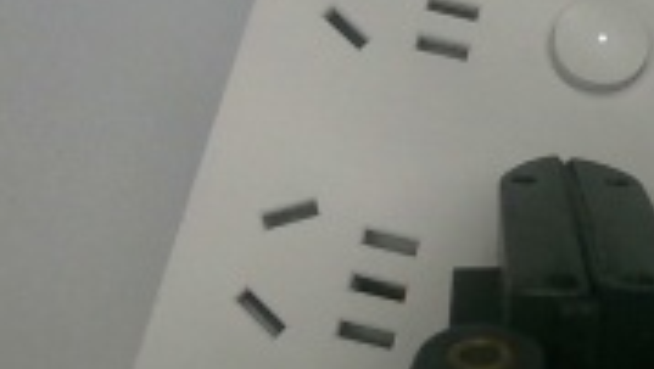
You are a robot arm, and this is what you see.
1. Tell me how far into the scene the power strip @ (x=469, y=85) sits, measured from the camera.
In camera coordinates, the power strip @ (x=469, y=85) has a depth of 117 millimeters.
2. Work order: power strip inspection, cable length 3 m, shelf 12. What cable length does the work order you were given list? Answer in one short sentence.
The work order lists a cable length of 3 m.
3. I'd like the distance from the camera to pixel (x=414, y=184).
Pixel (x=414, y=184) sits 114 millimeters from the camera.
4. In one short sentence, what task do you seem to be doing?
I seem to be reaching over a power strip, perhaps to press its button or plug something in.
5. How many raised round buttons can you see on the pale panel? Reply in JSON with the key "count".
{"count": 1}
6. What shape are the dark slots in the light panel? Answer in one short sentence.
The slots are narrow rectangles.
